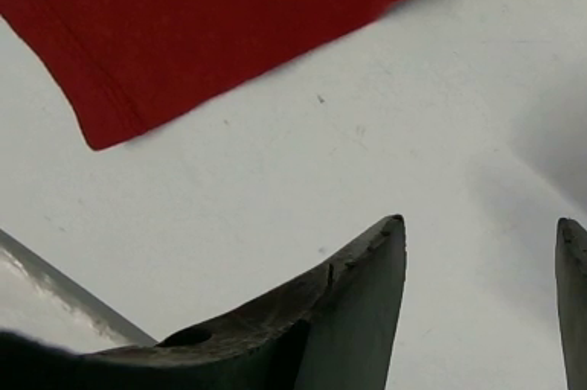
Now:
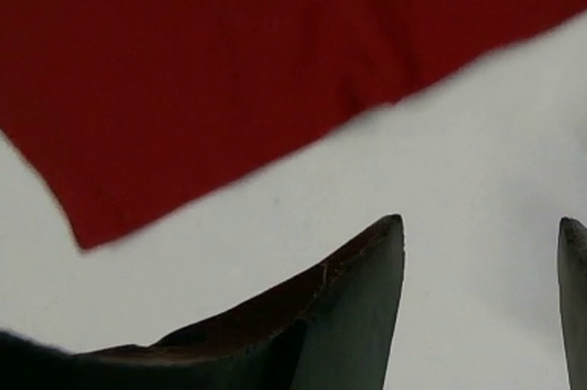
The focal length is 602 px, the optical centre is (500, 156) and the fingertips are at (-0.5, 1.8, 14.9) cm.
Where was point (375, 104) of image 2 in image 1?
out of view
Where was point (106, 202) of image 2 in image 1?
[117, 94]
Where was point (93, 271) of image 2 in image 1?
[111, 172]
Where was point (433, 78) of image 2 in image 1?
out of view
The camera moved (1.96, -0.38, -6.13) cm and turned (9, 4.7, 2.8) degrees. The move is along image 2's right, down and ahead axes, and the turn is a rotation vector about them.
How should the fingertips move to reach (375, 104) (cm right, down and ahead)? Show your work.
Same point in image 1: out of view, so can't triangulate
Depth by eye ≈ 21.8 cm
Right of the camera = (x − centre x) × depth ÷ focal length = (375 − 500) × 21.8 ÷ 602 = -4.5 cm
Down from the camera = (y − centre y) × depth ÷ focal length = (104 − 156) × 21.8 ÷ 602 = -1.9 cm
Offset = (right, down, depth) − fingertips = (-4.5, -1.9, 21.8) − (-0.5, 1.8, 14.9) = (-4.0, -3.7, 6.9) cm
If I closed now, would that point be between the fingertips? no
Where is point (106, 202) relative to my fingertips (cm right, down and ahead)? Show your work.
Same point in image 1: (117, 94)
Lens distortion: small
Without the rotation = (117, 94) rotated by (-9, -4.7, -2.8) degrees = (44, 209)
Parallax in x = 44 − 106 = -62 px
Pixels from centre = 44 − 500 = -456 px
Depth = (focal length × move right − pixels from centre × move ahead) ÷ parallax = (602 × 1.96 − (-456) × (-6.13)) ÷ (-62) = (1179.92 − 2795.28) ÷ (-62) = -1615.36 ÷ (-62) = 26.1 cm
Right of the camera ≈ -17.3 cm
Down from the camera ≈ 2.0 cm
Offset = (right, down, depth) − fingertips = (-17.3, 2.0, 26.1) − (-0.5, 1.8, 14.9) = (-16.8, 0.2, 11.2) cm
If I closed now, would that point be between the fingertips? no
